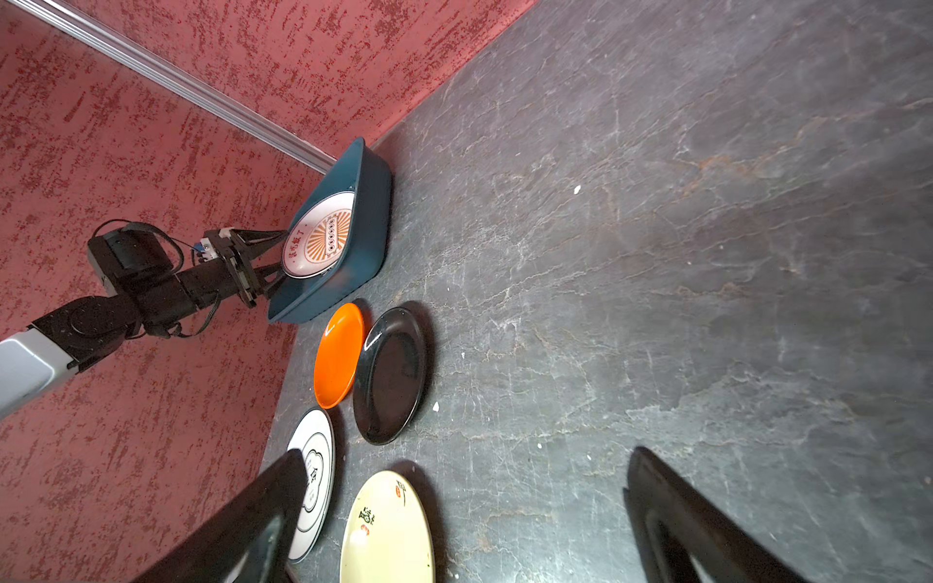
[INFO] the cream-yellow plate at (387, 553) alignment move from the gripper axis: left: 7.1 centimeters, down: 28.4 centimeters
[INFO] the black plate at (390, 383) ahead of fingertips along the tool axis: 24.7 centimeters
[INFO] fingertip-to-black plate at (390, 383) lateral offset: left: 8.3 centimeters
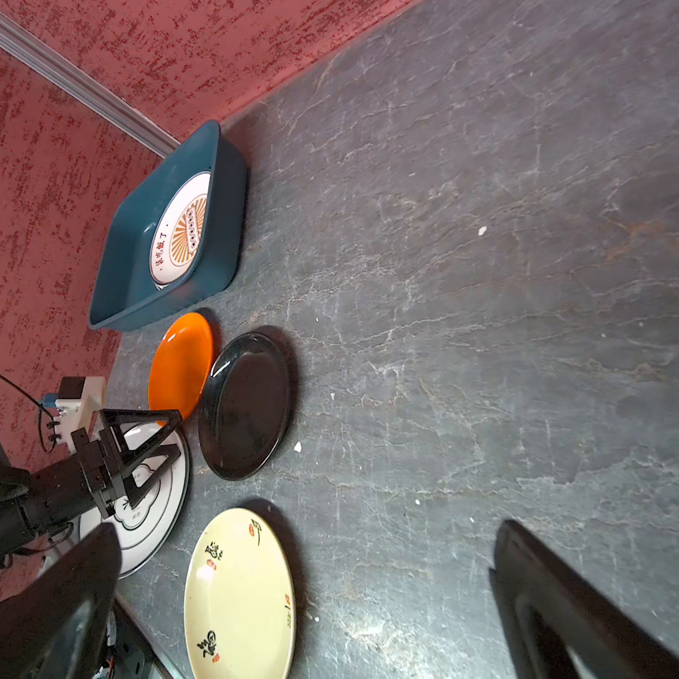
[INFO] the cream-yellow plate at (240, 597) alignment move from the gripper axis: left: 5.3 centimeters, down: 28.7 centimeters
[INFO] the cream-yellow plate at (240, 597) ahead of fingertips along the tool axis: 15.5 centimeters
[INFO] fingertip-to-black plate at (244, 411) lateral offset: left: 5.8 centimeters
